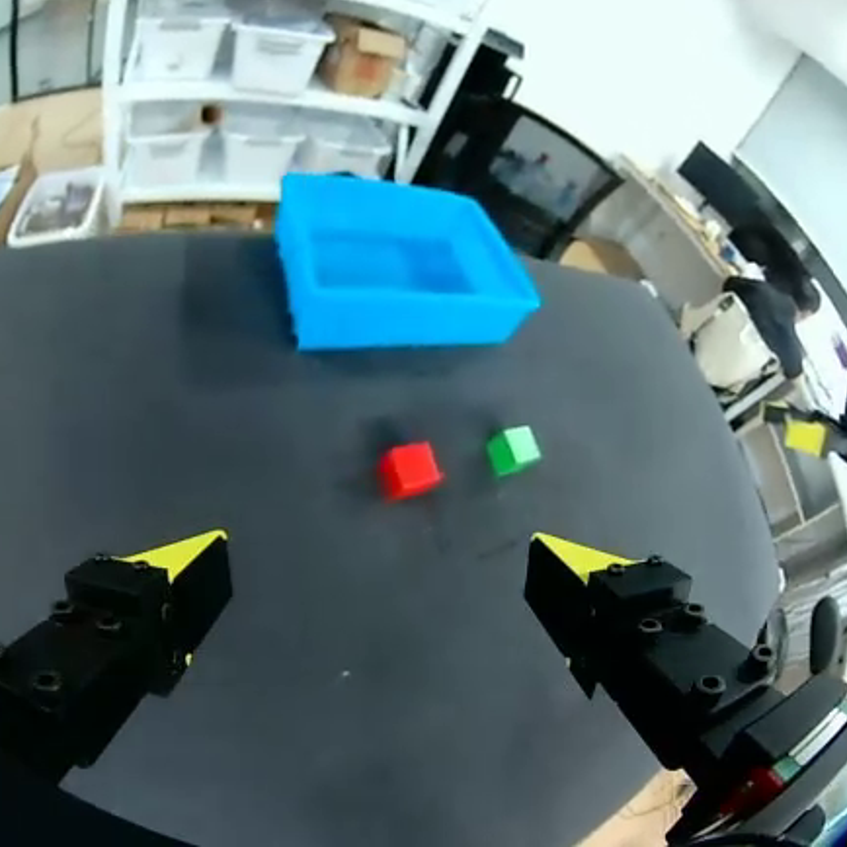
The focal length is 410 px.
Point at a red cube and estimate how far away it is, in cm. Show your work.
Location: (410, 475)
Opposite edges: (380, 478), (435, 464)
Size in pixels = sqrt((435 - 380)**2 + (478 - 464)**2) = 57 px
Real size ~ 4.0 cm
Distance = focal length * real size / size in pixels = 410 * 4.0 / 57 = 28.8 cm
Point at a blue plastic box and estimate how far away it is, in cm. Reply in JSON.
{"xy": [389, 262], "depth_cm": 42.8}
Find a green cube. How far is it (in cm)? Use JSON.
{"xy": [514, 447], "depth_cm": 31.8}
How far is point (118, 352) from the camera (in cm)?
26.6
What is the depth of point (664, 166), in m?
2.148
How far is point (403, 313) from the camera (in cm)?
32.6
